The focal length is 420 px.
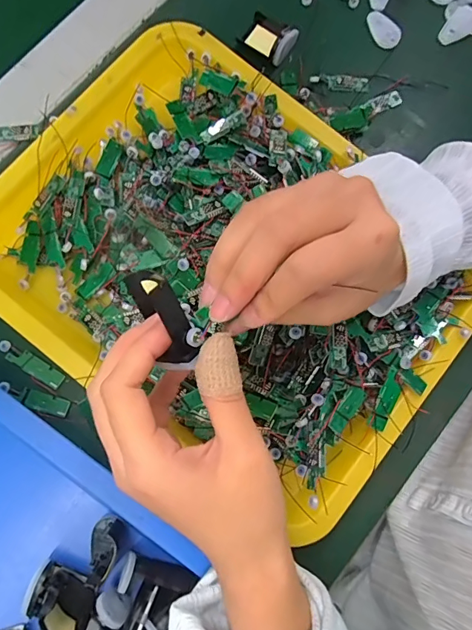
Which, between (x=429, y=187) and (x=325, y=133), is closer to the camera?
(x=429, y=187)

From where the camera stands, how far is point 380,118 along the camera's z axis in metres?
0.38

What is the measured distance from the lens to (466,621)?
22.3 cm

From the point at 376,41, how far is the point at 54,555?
19.26 inches

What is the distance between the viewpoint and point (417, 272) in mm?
240

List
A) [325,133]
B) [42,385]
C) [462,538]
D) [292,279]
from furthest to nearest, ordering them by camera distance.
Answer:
1. [325,133]
2. [42,385]
3. [462,538]
4. [292,279]

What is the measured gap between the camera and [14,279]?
311 mm

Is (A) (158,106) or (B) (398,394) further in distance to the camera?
(A) (158,106)

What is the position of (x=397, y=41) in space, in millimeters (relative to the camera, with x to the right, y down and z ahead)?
(141, -237, 392)

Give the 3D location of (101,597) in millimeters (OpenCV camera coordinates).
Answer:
(-84, 177, 251)

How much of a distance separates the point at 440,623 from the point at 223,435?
18.0 cm

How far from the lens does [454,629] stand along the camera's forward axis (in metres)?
0.23

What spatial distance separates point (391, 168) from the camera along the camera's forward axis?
27.7 centimetres

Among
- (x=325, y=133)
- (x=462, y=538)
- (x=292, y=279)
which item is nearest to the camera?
(x=292, y=279)

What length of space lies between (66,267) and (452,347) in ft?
0.93

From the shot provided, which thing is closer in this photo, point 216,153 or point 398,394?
point 398,394

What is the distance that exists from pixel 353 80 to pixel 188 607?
413mm

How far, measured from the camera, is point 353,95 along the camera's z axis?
0.38 metres

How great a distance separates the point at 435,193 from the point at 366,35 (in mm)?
223

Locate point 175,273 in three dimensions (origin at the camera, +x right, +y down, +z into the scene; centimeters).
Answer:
(-4.3, -2.8, 29.8)

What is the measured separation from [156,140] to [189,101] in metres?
0.05

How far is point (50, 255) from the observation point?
1.023ft

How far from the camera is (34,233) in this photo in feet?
1.04
